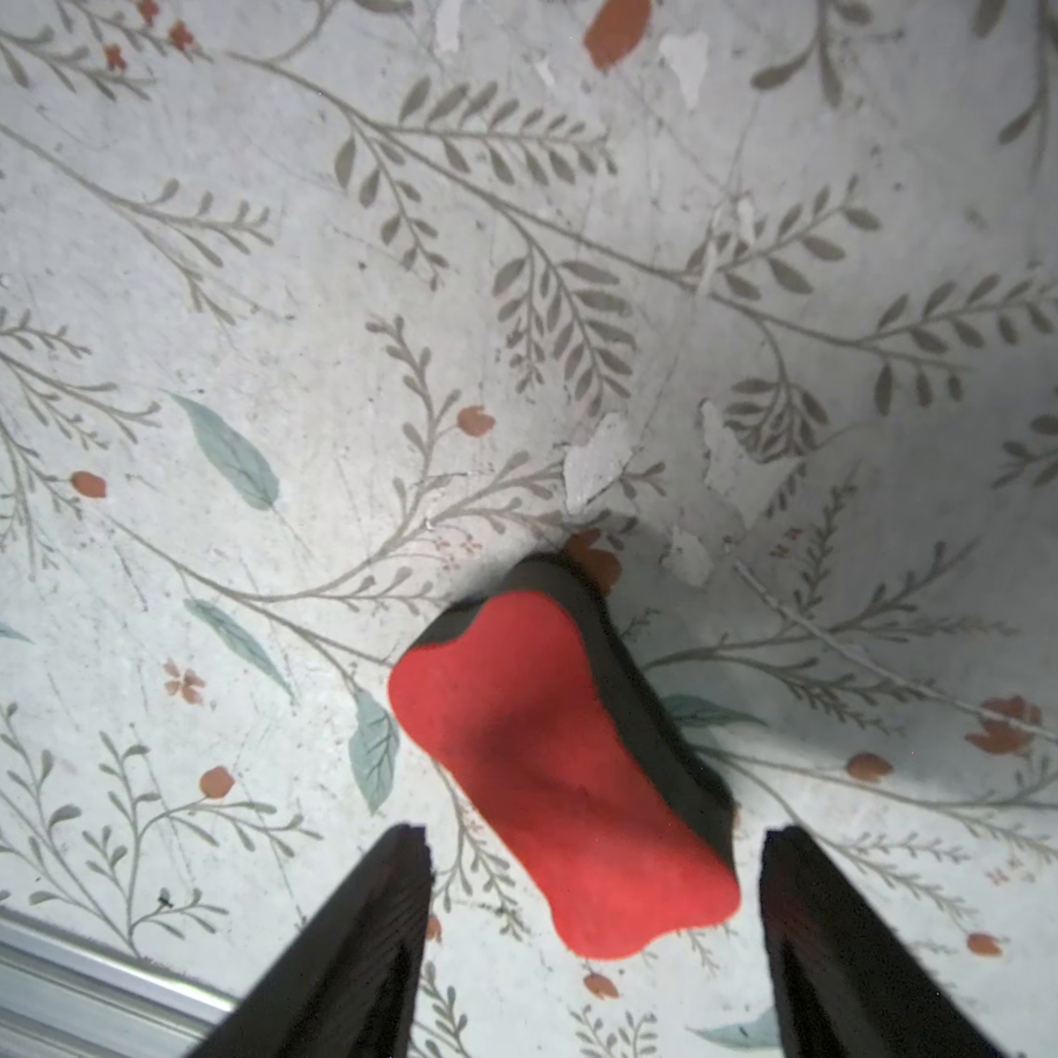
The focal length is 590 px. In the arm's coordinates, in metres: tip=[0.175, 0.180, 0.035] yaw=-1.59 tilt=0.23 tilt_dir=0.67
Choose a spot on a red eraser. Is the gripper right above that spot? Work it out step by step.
Red eraser: pixel (558, 769)
Where the gripper would land: (610, 816)
Gap right in the picture ≈ -0.009 m
Gap up in the picture ≈ 0.008 m
Picture right, in the arm's axes = (cos(yaw), sin(yaw)) = (cos(-1.59), sin(-1.59)) = (-0.019, -1.000)
Picture up, in the arm's axes = (-sin(yaw), cos(yaw)) = (1.000, -0.019)
Move = gap right · picture right + gap up · picture up = -0.009 · (-0.019, -1.000) + 0.008 · (1.000, -0.019) = (0.008, 0.009) m
Goal = tip + move = (0.175, 0.180) + (0.008, 0.009) = (0.183, 0.189) m
Length of the move = √(0.008² + 0.009²) = 0.012 m
Lined up (within 0.02 m)? 0.012 < 0.02, so yes
